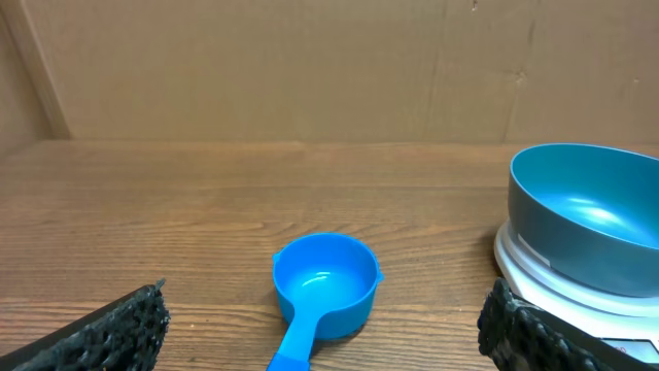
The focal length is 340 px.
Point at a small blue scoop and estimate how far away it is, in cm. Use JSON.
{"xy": [327, 276], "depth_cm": 31.6}
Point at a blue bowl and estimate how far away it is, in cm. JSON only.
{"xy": [584, 187], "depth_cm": 34.8}
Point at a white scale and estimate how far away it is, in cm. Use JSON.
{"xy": [619, 318], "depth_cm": 25.3}
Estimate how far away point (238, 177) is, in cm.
50.0
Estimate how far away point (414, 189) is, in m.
0.468
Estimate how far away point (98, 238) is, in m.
0.377
